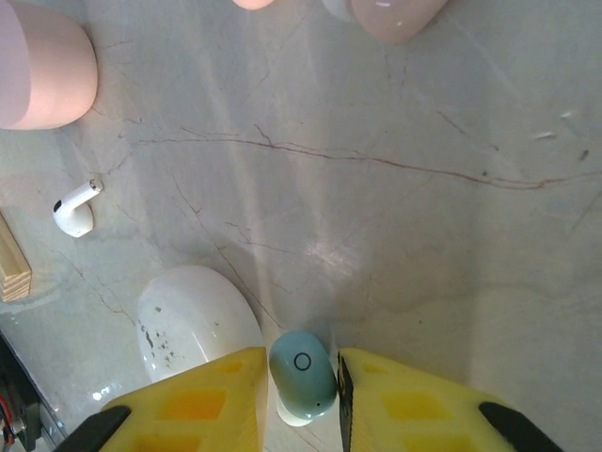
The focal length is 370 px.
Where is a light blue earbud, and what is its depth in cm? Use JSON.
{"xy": [302, 379], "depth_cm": 8.8}
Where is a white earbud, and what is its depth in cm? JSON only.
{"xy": [75, 209], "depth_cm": 16.0}
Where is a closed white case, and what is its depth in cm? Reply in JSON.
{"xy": [193, 325], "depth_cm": 10.2}
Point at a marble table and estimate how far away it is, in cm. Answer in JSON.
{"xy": [423, 217], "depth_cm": 7.5}
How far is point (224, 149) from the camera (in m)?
0.107
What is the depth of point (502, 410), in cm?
6.1
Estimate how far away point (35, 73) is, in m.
0.122
